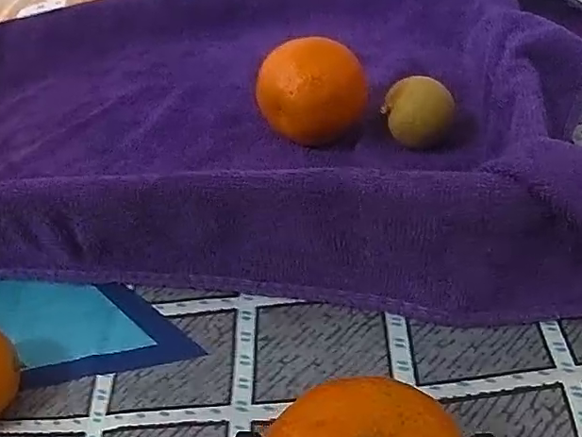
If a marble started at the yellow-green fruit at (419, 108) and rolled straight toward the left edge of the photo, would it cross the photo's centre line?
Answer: yes
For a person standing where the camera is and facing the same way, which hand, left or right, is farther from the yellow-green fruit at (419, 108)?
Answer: left
